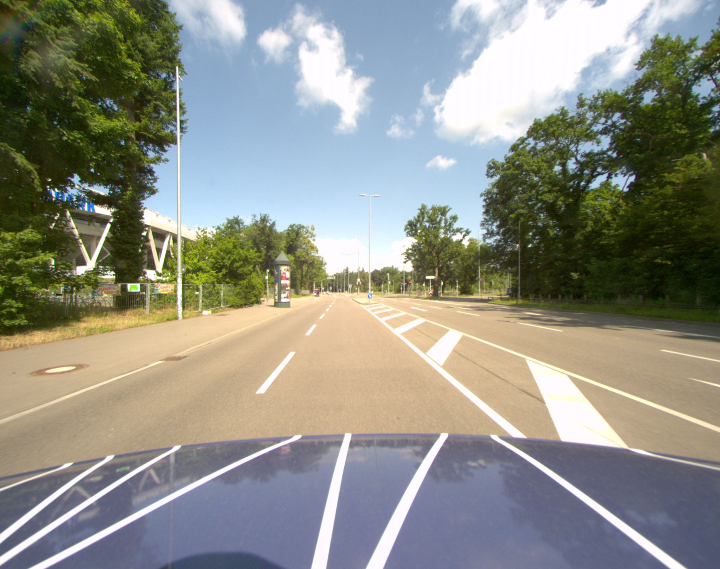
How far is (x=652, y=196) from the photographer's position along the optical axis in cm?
2484

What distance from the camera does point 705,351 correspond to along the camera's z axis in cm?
714

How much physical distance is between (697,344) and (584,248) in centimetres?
2374

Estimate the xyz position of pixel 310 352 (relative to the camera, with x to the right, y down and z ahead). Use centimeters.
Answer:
(-139, 188, 779)

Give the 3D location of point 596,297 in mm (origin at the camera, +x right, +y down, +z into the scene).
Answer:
(19063, 1079, 23925)

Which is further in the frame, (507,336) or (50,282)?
(50,282)

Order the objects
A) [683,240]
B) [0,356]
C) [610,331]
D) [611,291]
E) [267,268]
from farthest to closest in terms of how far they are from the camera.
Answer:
[267,268] → [611,291] → [683,240] → [610,331] → [0,356]

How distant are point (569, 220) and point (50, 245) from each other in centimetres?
4170

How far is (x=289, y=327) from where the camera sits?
13074mm

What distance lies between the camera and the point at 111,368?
638 centimetres

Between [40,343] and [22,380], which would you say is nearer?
[22,380]

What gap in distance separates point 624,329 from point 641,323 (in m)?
4.33

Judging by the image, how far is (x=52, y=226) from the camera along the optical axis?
11.6m

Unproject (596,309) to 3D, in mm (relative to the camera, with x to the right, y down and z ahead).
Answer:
(14439, 1574, 18133)

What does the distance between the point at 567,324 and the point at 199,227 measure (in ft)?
246

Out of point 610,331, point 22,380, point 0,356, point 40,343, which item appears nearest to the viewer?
point 22,380

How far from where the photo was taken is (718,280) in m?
17.4

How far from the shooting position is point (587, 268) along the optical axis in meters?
28.2

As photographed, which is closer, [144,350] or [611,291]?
[144,350]

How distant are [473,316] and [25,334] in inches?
777

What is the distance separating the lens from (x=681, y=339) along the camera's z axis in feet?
29.0

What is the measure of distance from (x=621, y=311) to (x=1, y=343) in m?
26.5

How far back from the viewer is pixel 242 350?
27.2 feet
